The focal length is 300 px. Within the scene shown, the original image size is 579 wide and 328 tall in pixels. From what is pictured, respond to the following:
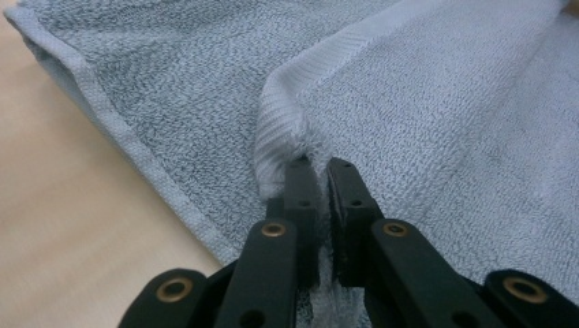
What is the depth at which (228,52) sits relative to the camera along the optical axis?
6.00 inches

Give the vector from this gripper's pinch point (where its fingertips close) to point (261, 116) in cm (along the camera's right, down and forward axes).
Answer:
(-2.1, -2.5, 0.7)

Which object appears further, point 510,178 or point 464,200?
point 510,178

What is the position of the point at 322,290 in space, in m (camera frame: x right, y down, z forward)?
(0.010, 0.036, 0.084)

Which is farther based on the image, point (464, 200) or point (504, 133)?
point (504, 133)

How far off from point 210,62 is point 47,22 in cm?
6.3

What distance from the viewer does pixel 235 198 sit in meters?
0.10

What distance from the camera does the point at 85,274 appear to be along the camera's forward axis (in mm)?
93

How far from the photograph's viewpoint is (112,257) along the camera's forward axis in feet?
0.32

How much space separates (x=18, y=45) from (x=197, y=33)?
76 millimetres

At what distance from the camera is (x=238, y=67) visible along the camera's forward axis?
146 millimetres

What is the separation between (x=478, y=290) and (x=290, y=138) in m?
0.07

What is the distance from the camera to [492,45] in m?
0.22

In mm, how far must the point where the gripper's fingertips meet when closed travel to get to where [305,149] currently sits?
13

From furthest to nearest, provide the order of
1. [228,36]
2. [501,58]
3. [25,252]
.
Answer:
[501,58] > [228,36] > [25,252]

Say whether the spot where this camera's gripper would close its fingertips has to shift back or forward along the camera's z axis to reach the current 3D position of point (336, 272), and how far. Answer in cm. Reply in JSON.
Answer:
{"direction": "back", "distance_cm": 2.8}

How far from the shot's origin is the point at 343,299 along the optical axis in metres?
0.09

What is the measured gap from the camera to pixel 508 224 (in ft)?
0.45

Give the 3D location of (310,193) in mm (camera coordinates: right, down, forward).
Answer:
(6, 9, 85)

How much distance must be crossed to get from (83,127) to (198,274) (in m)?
0.07

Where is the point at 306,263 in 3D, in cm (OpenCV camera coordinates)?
(0.5, 2.6, 7.7)

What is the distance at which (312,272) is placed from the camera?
3.06 inches

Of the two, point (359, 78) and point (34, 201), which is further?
point (359, 78)

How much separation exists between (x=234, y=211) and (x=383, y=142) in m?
0.08

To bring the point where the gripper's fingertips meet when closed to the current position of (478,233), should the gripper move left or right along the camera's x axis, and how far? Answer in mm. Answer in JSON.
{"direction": "right", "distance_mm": 72}

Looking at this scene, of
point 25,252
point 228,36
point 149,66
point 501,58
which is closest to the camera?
point 25,252

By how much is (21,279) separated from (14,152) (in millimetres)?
49
